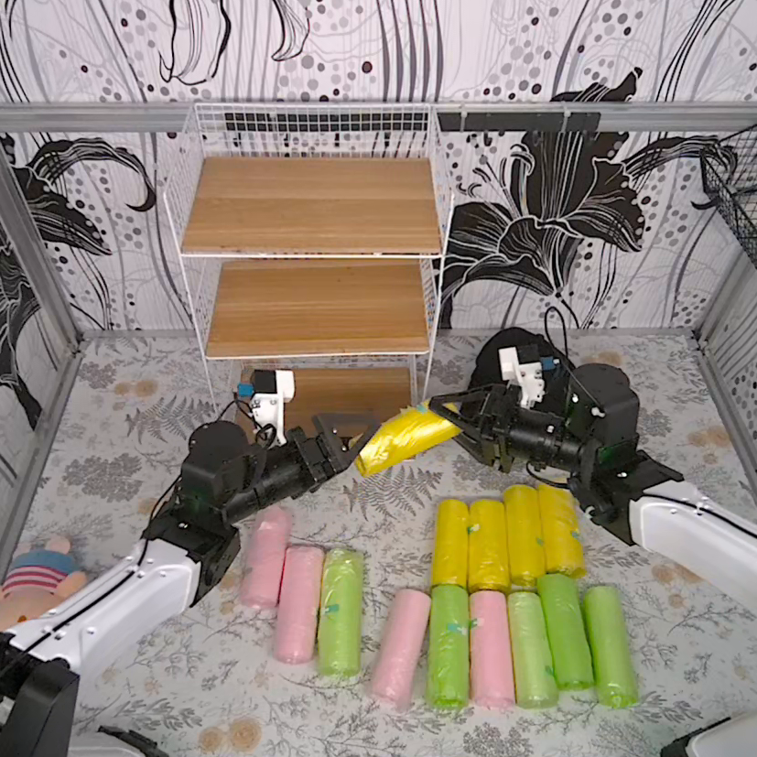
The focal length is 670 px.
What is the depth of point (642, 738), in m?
0.80
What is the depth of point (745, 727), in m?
0.57
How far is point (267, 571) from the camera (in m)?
0.91
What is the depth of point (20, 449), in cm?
112.5
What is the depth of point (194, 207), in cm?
80.7
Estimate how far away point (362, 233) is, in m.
0.77
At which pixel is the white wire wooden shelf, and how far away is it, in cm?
(308, 238), 75.8 cm
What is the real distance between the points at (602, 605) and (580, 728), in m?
0.15
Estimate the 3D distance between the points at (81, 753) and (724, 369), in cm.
119.2
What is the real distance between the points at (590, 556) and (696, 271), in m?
0.57
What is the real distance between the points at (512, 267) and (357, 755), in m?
0.80
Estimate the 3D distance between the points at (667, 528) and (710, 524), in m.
0.04
